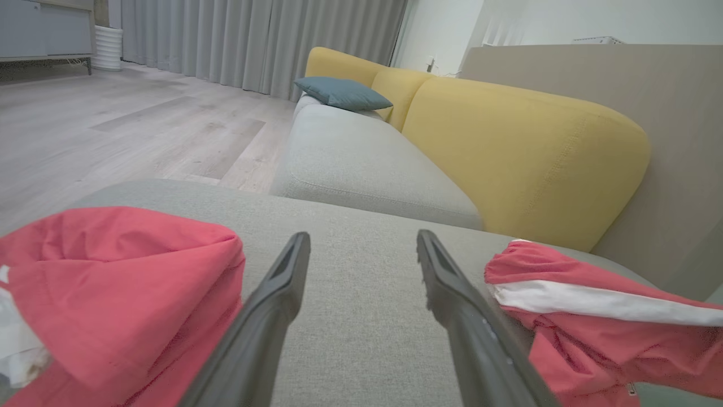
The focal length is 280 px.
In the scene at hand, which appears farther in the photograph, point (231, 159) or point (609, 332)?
point (231, 159)

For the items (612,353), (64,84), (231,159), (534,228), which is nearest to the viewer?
(612,353)

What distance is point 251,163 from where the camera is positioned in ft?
4.724

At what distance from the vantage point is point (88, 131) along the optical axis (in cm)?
126.1

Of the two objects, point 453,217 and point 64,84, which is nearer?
point 453,217

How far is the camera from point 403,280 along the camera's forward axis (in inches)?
12.88

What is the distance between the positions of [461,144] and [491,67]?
0.757 metres

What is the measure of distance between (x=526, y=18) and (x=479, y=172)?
138.9cm

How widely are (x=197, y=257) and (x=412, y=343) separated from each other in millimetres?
195

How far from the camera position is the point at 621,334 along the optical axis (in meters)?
0.236

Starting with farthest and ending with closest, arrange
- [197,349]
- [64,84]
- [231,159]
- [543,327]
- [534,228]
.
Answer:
[64,84]
[231,159]
[534,228]
[543,327]
[197,349]

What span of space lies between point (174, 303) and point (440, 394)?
20.6 centimetres

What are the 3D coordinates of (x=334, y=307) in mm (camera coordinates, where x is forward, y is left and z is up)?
(266, 26, -88)

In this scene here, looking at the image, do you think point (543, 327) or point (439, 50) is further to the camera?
point (439, 50)

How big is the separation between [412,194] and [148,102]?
213.9 cm

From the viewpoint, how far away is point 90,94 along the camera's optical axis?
1.701 meters

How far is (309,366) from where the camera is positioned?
0.695 ft

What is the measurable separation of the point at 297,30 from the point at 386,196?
128.16 inches

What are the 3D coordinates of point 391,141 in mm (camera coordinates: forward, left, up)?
(1113, -122, 299)

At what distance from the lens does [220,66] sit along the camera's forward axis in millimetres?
3112

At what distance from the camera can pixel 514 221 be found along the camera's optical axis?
0.720m

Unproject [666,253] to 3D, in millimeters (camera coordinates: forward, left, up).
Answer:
(626, -735, -92)

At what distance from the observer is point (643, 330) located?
23.3 centimetres
